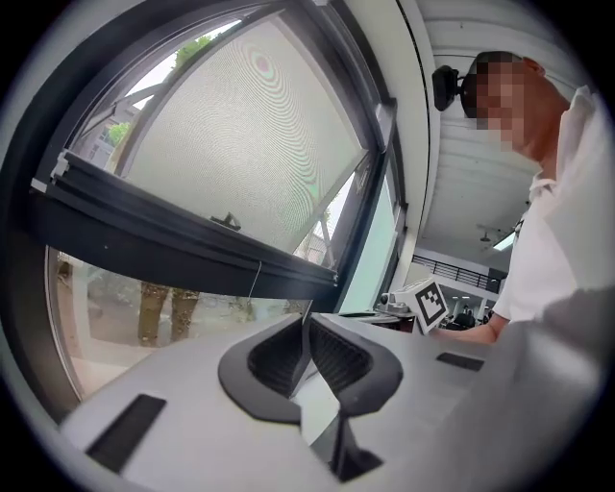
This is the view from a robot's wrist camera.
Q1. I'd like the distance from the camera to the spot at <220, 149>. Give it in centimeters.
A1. It's roughly 39.3 cm from the lens.

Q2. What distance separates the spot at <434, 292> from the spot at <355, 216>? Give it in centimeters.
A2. Somewhere around 53.3 cm.

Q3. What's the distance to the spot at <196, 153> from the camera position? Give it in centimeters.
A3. Depth: 35.3 cm.

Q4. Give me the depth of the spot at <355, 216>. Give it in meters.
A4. 0.662 m.

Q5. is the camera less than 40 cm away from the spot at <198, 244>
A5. yes

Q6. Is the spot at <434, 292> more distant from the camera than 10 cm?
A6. yes

